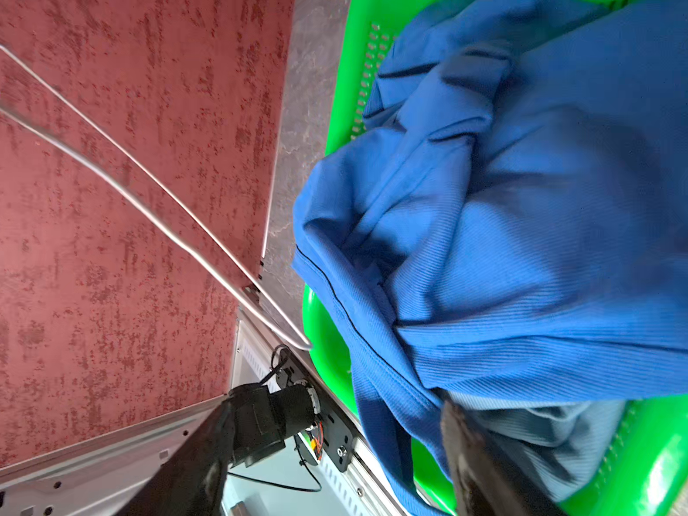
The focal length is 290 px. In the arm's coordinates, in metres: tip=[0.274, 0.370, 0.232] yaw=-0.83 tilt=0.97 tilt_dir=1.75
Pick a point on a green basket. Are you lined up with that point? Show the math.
Green basket: at (666, 429)
Where the gripper would land if it went straight down: (481, 357)
Gap right in the image ≈ 0.066 m
Gap up in the image ≈ -0.015 m
Image right, in the arm's axes = (cos(yaw), sin(yaw)) = (cos(-0.83), sin(-0.83)) = (0.675, -0.738)
Image up, in the arm's axes = (-sin(yaw), cos(yaw)) = (0.738, 0.675)
Move = gap right · image right + gap up · image up = 0.066 · (0.675, -0.738) + (-0.015) · (0.738, 0.675) = (0.033, -0.059) m
New position = tip + move = (0.274, 0.370) + (0.033, -0.059) = (0.307, 0.311) m
Length of the move = √(0.033² + (-0.059)²) = 0.068 m
Lined up (within 0.02 m)? 0.068 ≥ 0.02, so no
